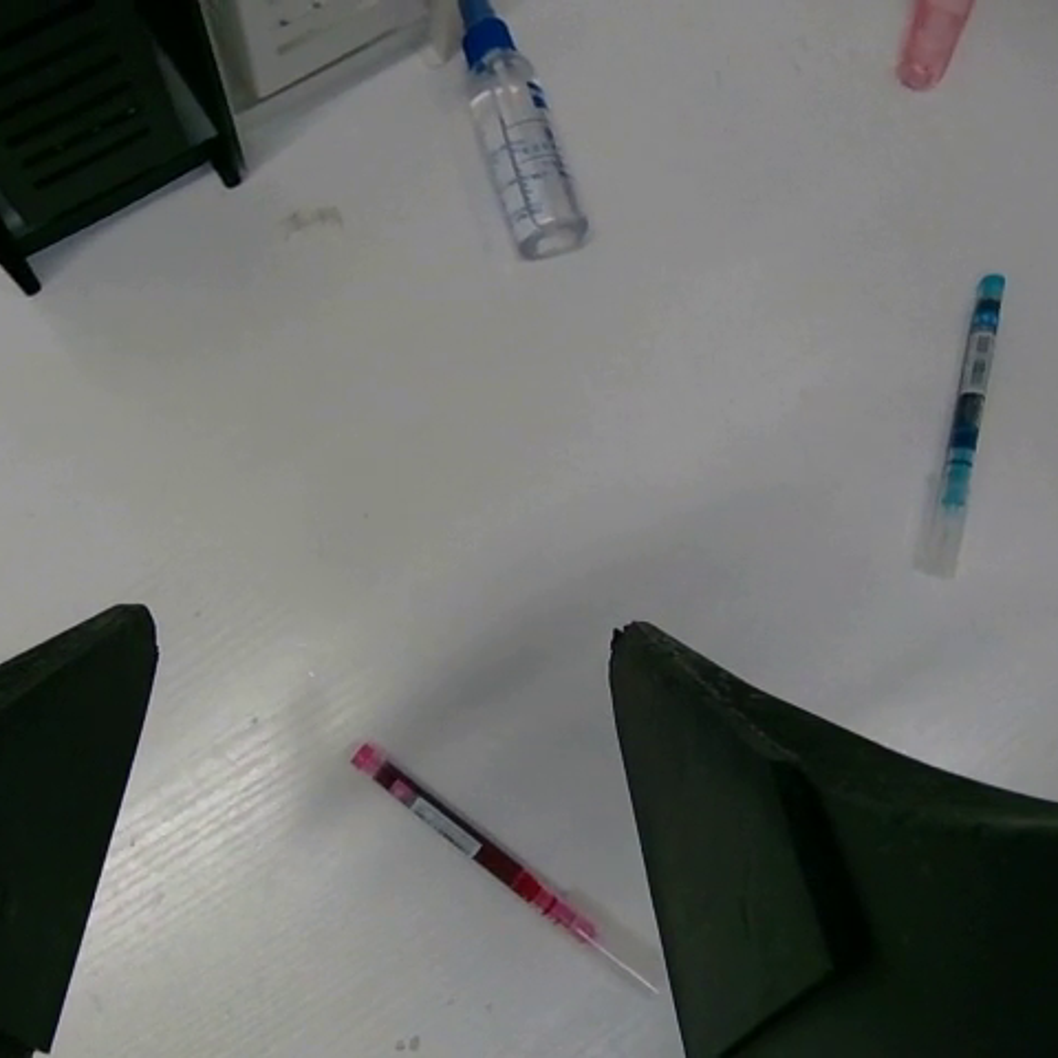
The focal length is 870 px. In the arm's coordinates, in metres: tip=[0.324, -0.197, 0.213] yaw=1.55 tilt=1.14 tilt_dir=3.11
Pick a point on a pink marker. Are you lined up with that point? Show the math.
Pink marker: pixel (371, 759)
Going straight down, the gripper lands at: (381, 709)
Error right in the image: about -0.004 m
Error up in the image: about -0.019 m
Image right, in the arm's axes = (cos(yaw), sin(yaw)) = (cos(1.55), sin(1.55)) = (0.021, 1.000)
Image up, in the arm's axes = (-sin(yaw), cos(yaw)) = (-1.000, 0.021)
Move = error right * image right + error up * image up = -0.004 * (0.021, 1.000) + (-0.019) * (-1.000, 0.021) = (0.019, -0.004) m
New position = tip + move = (0.324, -0.197) + (0.019, -0.004) = (0.343, -0.201) m
Length of the move = sqrt(0.019^2 + (-0.004)^2) = 0.019 m
Lined up (within 0.02 m)? 0.019 < 0.02, so yes
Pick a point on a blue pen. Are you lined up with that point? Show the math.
Blue pen: pixel (953, 490)
Going straight down, the gripper lands at: (381, 709)
Error right in the image: about 0.238 m
Error up in the image: about 0.092 m
Image right, in the arm's axes = (cos(yaw), sin(yaw)) = (cos(1.55), sin(1.55)) = (0.021, 1.000)
Image up, in the arm's axes = (-sin(yaw), cos(yaw)) = (-1.000, 0.021)
Move = error right * image right + error up * image up = 0.238 * (0.021, 1.000) + 0.092 * (-1.000, 0.021) = (-0.087, 0.240) m
New position = tip + move = (0.324, -0.197) + (-0.087, 0.240) = (0.237, 0.043) m
Length of the move = sqrt((-0.087)^2 + 0.240^2) = 0.255 m
Lined up (within 0.02 m)? 0.255 >= 0.02, so no
